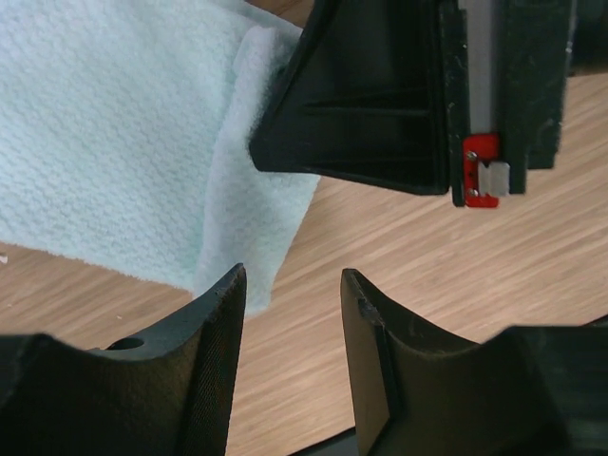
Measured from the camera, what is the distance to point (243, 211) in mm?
161

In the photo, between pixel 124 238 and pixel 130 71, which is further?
pixel 124 238

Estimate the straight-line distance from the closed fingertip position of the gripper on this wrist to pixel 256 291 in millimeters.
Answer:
37

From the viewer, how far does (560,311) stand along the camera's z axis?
0.762ft

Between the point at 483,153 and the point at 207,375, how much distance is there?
80 millimetres

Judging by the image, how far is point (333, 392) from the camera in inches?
9.49

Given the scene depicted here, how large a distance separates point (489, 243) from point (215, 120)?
0.16m

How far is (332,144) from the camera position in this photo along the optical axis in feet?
0.41

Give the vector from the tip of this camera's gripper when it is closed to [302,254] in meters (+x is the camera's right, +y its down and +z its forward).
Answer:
(0.002, -0.006, 0.046)

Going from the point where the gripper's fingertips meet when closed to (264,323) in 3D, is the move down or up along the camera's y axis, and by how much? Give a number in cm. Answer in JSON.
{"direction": "down", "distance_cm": 3.5}

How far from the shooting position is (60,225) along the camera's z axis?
15.5cm

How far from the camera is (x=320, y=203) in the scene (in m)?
0.18

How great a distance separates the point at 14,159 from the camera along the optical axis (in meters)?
0.14

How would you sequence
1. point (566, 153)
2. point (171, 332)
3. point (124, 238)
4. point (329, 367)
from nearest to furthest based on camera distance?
point (171, 332)
point (124, 238)
point (566, 153)
point (329, 367)

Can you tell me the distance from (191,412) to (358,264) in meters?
0.14

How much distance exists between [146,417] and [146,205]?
12.0cm

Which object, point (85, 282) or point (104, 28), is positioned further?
point (85, 282)

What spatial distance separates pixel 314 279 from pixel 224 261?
0.183ft

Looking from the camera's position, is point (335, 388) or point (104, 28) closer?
point (104, 28)

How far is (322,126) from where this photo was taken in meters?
0.12

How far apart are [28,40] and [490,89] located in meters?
0.15

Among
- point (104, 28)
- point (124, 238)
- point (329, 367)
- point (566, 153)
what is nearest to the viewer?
point (104, 28)

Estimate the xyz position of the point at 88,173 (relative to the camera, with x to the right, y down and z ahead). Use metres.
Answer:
(-0.088, -0.023, 0.151)

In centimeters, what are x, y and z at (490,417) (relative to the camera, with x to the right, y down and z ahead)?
(2.1, 2.1, 4.1)

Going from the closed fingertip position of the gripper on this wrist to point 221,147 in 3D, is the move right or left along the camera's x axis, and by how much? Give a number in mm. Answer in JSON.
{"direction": "left", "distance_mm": 30}

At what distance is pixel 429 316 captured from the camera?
0.22m

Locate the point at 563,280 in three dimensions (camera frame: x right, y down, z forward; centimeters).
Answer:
(15.6, 3.0, 22.2)
